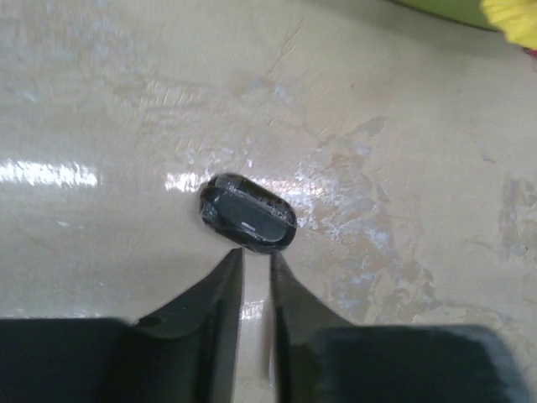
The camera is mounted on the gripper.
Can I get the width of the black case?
3.9 centimetres.
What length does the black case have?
6.6 centimetres.
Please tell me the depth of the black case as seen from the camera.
20.1 centimetres.
